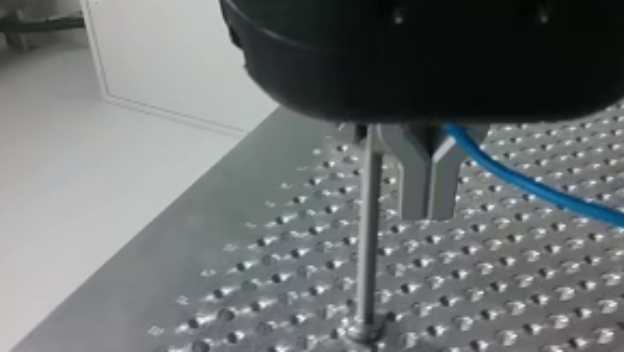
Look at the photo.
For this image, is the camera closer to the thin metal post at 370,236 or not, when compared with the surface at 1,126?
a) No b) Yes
b)
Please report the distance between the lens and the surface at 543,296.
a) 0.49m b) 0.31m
b)
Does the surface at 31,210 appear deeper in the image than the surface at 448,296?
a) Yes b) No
a)
